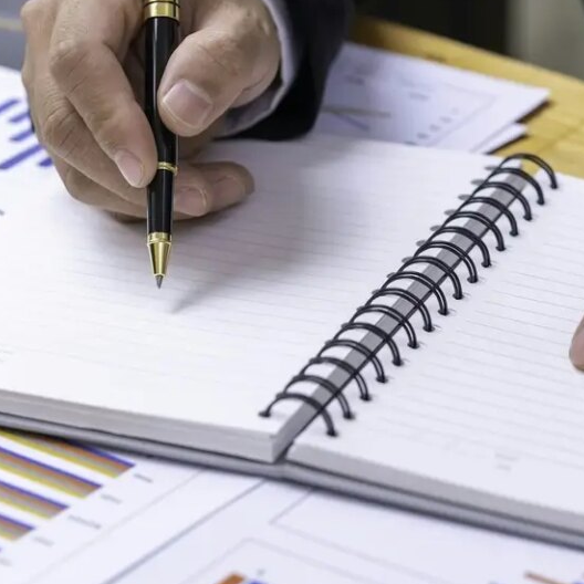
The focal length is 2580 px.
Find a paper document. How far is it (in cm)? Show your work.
Location: (421, 102)
Edge pixels: (325, 92), (534, 110)
Span in the image = sqrt((534 - 325)**2 + (110 - 92)**2) = 210 px
Actual span ~ 7.3 cm
Distance from the camera = focal length * actual span / span in the image = 2580 * 7.3 / 210 = 89.7 cm
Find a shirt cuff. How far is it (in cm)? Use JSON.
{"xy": [288, 59], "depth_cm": 86.5}
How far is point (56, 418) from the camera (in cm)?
70.8
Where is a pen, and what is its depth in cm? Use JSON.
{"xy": [162, 35], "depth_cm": 80.6}
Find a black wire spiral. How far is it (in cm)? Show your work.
Location: (413, 281)
Edge pixels: (266, 417), (543, 159)
Span in the image = sqrt((543 - 266)**2 + (417 - 159)**2) = 379 px
Actual span ~ 11.0 cm
Distance from the camera = focal length * actual span / span in the image = 2580 * 11.0 / 379 = 74.9 cm
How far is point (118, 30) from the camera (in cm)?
80.8
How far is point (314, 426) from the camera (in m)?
0.693
